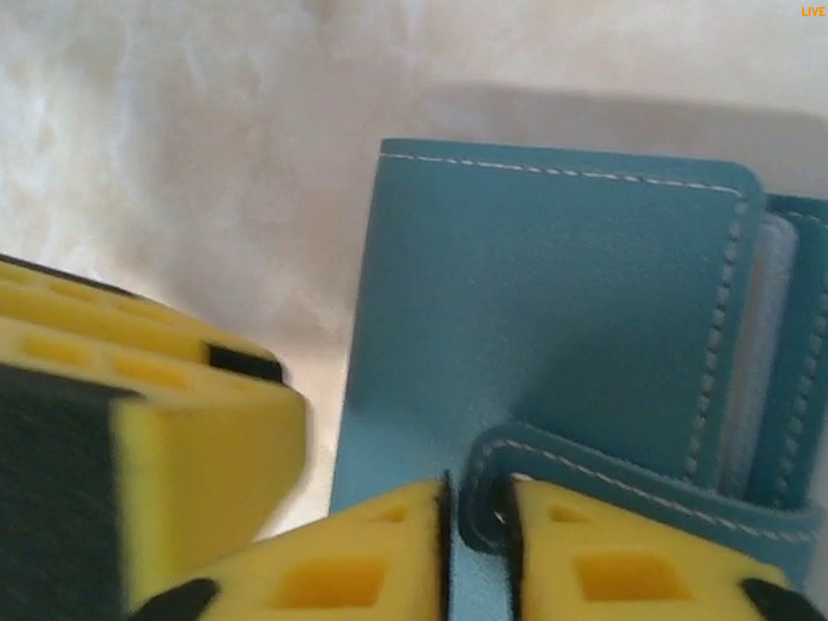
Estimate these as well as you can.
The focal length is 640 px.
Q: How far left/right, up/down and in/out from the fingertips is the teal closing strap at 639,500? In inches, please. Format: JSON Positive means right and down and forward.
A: {"right_in": 0.8, "down_in": -0.4, "forward_in": -0.3}
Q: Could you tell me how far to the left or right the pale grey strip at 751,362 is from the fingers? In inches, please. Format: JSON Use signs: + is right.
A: {"right_in": 1.4}
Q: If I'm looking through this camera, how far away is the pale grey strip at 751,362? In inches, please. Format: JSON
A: {"estimate_in": 3.3}
